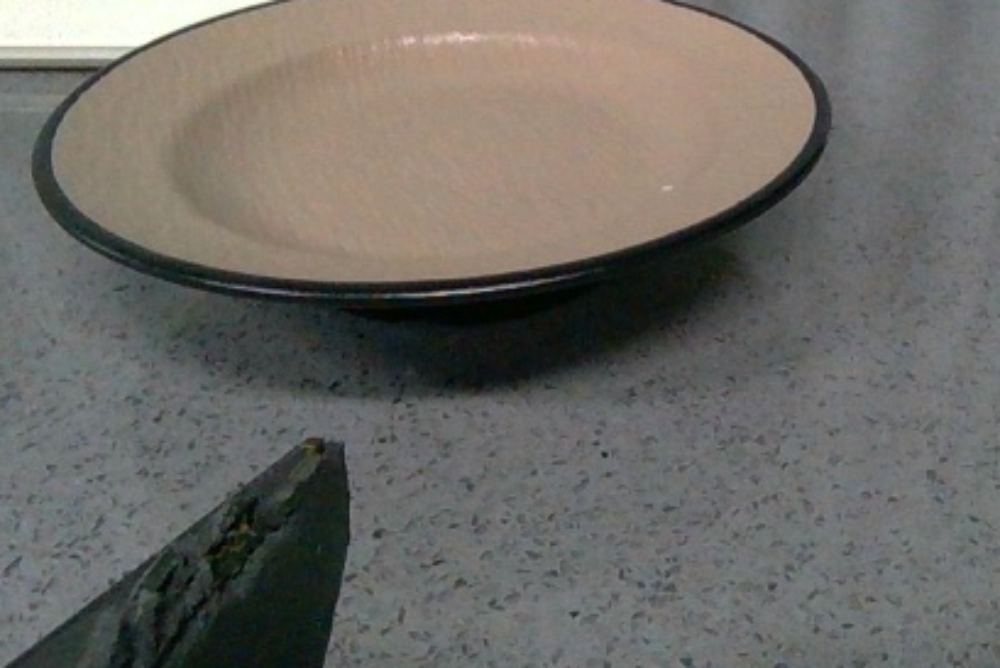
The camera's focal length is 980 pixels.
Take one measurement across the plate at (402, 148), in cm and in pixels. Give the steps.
Physical span ~ 20.7 cm
Edge pixels: (34, 167), (828, 123)
Apparent span = sqrt((828 - 34)**2 + (167 - 123)**2) = 795 px
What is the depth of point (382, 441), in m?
0.231
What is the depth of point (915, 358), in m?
0.263
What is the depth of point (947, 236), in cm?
32.0
